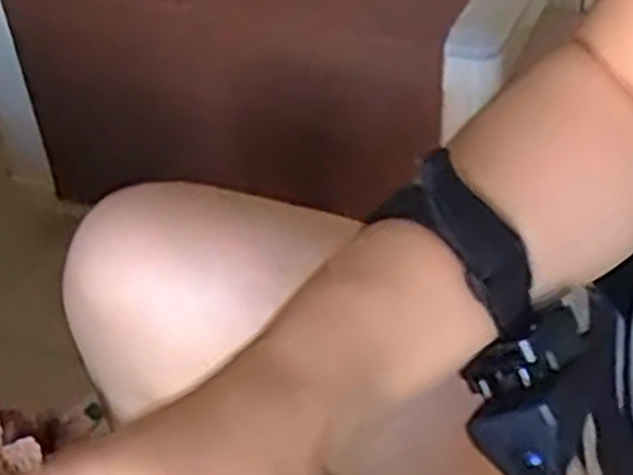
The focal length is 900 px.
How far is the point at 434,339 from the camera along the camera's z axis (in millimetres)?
297

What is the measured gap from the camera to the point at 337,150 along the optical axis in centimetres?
92.0

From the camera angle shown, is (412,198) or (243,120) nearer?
(412,198)

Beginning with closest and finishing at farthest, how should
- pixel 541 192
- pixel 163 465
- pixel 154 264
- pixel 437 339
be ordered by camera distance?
1. pixel 163 465
2. pixel 437 339
3. pixel 541 192
4. pixel 154 264

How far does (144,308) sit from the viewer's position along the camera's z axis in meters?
0.50

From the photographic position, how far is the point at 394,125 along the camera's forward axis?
0.92 metres

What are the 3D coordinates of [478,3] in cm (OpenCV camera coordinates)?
(15.2, -22.0, 82.7)

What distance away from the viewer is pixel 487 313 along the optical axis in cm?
30.9

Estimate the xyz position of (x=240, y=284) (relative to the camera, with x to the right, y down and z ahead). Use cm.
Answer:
(-4.2, 2.6, 50.5)

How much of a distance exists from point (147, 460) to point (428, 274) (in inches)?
4.31

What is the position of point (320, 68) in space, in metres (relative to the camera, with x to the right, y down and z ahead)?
(0.004, -0.165, 0.873)

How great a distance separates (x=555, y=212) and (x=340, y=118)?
57.9cm

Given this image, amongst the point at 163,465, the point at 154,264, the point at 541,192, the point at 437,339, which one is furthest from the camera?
the point at 154,264

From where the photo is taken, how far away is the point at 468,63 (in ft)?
2.60

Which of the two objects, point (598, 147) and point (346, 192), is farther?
point (346, 192)

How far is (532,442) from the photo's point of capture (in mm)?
302

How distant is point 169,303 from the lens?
1.631ft

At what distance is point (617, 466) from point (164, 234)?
272mm

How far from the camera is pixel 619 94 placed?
34.9 cm

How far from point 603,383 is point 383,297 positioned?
0.769 feet

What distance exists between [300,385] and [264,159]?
666 mm

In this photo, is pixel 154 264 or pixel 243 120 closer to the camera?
pixel 154 264
